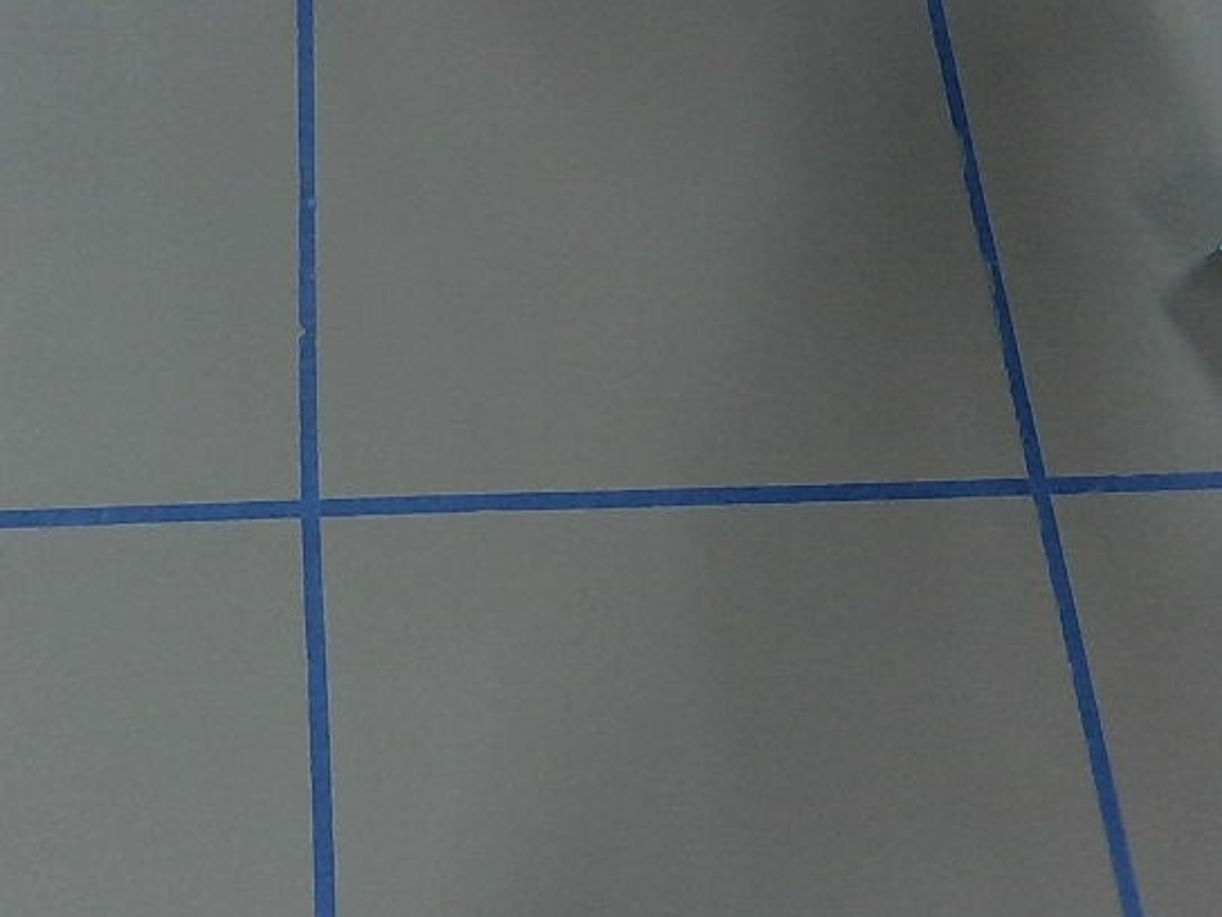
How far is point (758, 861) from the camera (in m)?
0.765
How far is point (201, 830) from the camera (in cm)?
76.0
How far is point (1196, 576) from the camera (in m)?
0.841
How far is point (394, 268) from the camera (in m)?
0.890
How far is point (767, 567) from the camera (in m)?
0.832
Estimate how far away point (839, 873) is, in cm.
76.9
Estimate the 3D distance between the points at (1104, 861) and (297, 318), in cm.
50.3
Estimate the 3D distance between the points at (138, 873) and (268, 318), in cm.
30.2
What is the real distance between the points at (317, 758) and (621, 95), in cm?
43.1
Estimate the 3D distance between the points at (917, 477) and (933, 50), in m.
0.285
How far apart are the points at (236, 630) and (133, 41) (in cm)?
37.0
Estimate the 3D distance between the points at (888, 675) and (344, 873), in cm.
29.9
